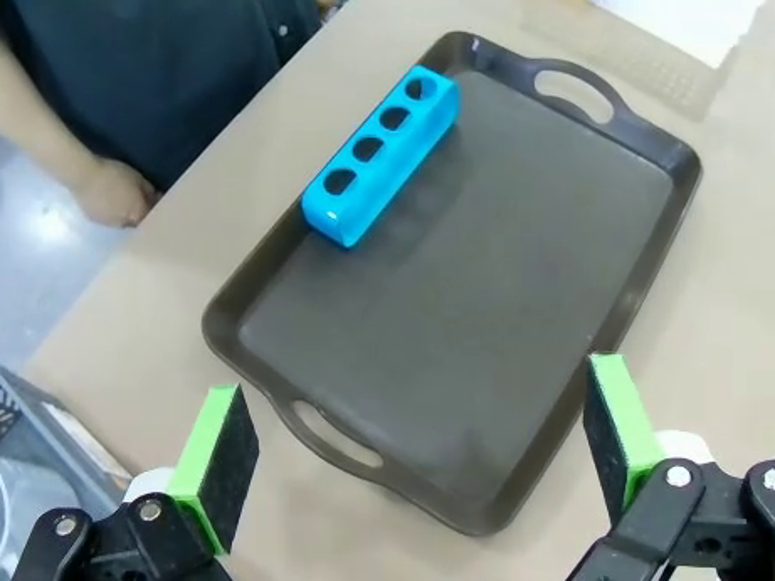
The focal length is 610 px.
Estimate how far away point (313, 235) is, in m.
0.53
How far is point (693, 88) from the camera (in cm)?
57.0
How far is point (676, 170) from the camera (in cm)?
52.0
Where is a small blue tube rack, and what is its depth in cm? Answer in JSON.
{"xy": [380, 151], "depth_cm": 49.6}
